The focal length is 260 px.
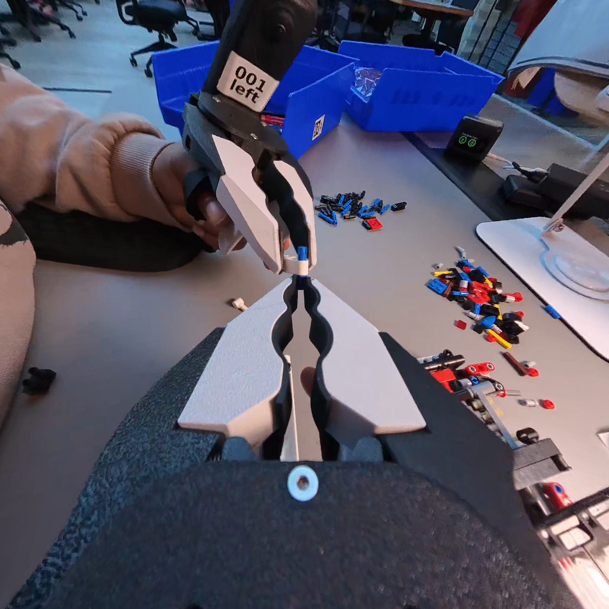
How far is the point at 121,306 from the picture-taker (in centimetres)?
22.9

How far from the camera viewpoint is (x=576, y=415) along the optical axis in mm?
214

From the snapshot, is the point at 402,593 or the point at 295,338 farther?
the point at 295,338

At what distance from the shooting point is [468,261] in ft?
1.03

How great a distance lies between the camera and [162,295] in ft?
0.79

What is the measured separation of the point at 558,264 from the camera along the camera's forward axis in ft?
1.04

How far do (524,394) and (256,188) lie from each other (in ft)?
0.89

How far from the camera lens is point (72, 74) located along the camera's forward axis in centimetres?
235.5

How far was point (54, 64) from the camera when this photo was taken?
2.44 m

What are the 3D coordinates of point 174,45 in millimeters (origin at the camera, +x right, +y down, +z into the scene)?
(-1471, -2940, 2901)

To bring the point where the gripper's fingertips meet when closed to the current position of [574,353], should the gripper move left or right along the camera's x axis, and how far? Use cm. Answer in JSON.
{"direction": "right", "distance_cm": 26.6}

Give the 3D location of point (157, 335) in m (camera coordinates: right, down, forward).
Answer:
(-0.125, 0.026, 0.216)

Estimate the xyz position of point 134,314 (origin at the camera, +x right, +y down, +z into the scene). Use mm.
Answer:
(-150, 9, 226)

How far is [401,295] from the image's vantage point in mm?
274

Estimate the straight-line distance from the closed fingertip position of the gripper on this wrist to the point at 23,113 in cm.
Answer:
29.2

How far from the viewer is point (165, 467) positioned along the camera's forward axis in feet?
0.18

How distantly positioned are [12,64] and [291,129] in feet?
12.44

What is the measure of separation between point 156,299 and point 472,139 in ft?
1.99

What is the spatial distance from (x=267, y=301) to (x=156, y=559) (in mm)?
83

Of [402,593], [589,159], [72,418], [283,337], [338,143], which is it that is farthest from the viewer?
[589,159]

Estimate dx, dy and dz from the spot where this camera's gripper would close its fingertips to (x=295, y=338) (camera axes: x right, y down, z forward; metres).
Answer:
(-0.008, 0.045, 0.077)

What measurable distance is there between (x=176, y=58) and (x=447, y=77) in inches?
18.66

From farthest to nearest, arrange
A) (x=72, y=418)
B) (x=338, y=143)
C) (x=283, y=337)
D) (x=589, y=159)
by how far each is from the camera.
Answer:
(x=589, y=159) → (x=338, y=143) → (x=72, y=418) → (x=283, y=337)

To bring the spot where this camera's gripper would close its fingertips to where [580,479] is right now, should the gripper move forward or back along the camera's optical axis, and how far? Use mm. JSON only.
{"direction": "forward", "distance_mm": 32}

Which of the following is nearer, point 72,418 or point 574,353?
point 72,418

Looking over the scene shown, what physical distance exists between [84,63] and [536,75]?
5475 mm

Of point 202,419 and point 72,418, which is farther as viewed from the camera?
point 72,418
